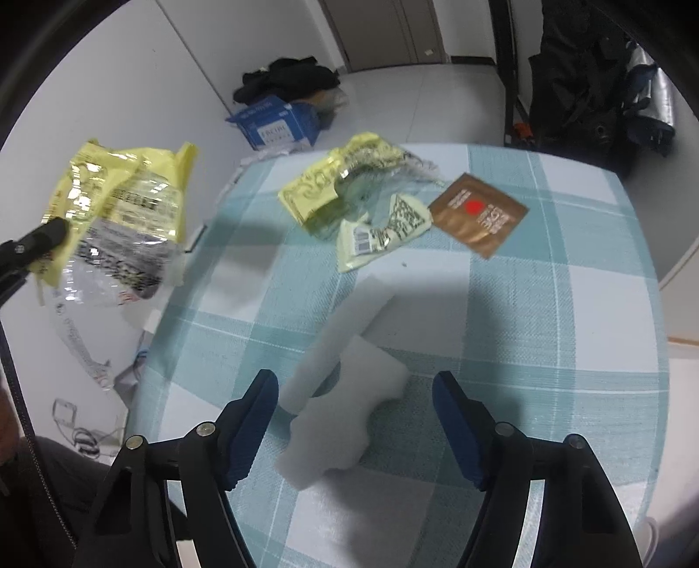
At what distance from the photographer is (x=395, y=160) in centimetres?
19.4

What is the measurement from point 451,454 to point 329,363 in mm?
85

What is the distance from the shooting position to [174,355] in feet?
0.67

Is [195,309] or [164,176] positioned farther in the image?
[195,309]

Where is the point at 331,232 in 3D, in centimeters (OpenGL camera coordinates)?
(-1.9, 5.5, -20.5)

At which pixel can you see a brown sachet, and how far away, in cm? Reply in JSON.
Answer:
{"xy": [479, 214], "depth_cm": 17.2}

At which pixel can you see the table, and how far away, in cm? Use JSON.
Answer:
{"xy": [546, 315], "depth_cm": 13.1}

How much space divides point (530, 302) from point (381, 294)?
0.310 ft

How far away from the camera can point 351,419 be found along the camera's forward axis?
124 mm

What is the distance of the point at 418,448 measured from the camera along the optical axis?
4.92 inches

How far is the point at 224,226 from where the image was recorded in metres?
0.26

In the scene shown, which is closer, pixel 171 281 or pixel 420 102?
pixel 171 281

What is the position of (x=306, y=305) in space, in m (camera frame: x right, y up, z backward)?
(-0.034, -0.002, -0.184)

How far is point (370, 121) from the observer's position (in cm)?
110.2

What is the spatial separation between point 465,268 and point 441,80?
1.81 meters

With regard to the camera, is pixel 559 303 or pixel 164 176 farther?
pixel 559 303

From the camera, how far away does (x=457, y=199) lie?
0.18 meters

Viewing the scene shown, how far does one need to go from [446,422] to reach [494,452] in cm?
2.8

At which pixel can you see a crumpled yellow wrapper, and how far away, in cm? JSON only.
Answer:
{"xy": [350, 184], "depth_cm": 18.5}

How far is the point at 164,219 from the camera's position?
0.326 ft
